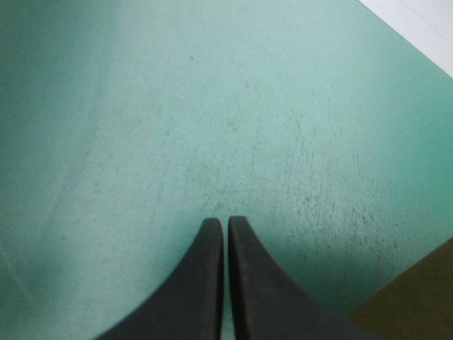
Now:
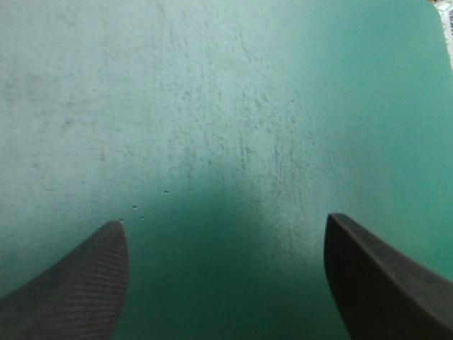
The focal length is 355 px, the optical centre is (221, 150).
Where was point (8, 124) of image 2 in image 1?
[182, 199]
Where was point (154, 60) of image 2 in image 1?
[287, 166]
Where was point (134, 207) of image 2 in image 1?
hidden
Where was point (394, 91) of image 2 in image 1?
out of view
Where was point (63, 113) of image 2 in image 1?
[217, 197]
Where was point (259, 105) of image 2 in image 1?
[365, 222]
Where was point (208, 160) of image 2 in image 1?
[316, 264]
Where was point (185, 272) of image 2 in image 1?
out of view
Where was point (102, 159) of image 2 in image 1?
hidden
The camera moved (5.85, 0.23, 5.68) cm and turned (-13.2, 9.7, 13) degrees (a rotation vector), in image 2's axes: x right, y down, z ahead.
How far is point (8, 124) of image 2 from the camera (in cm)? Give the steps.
Same point in image 1: (182, 199)
Lens distortion: small
With the camera's turn undone = (182, 199) rotated by (13.2, -9.7, -13) degrees = (123, 132)
Disparity in x = 123 - 8 = 115 px
Pixels from centre = 123 - 221 = -98 px
Depth = (focal length × move right - pixels from centre × move ahead) / disparity = (355 × 5.85 - (-98) × 5.68) / 115 = (2076.75 - (-556.64)) / 115 = 2633.39 / 115 = 22.9 cm
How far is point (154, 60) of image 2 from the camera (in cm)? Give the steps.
Same point in image 1: (287, 166)
Lens distortion: small
With the camera's turn undone = (287, 166) rotated by (13.2, -9.7, -13) degrees = (220, 76)
Disparity in x = 220 - 154 = 66 px
Pixels from centre = 220 - 221 = -1 px
Depth = (focal length × move right - pixels from centre × move ahead) / disparity = (355 × 5.85 - (-1) × 5.68) / 66 = (2076.75 - (-5.68)) / 66 = 2082.43 / 66 = 31.6 cm
